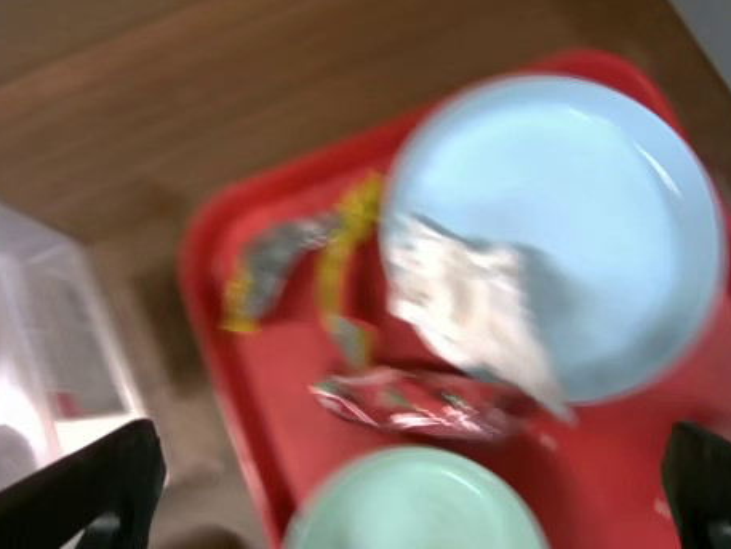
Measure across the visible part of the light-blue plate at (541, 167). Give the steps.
Physical size ≈ 18.4 cm
Edge pixels: (437, 113), (702, 329)
Apparent size = √((702 − 437)² + (329 − 113)²) = 342 px
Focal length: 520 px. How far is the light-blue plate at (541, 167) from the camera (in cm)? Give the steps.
Distance = focal length × physical size / apparent size = 520 × 18.4 / 342 = 28.0 cm
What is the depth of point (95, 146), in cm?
32.9
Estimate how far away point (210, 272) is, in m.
0.308
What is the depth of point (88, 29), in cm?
34.6
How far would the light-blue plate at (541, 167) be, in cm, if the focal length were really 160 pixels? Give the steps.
Distance = focal length × physical size / apparent size = 160 × 18.4 / 342 = 8.6 cm
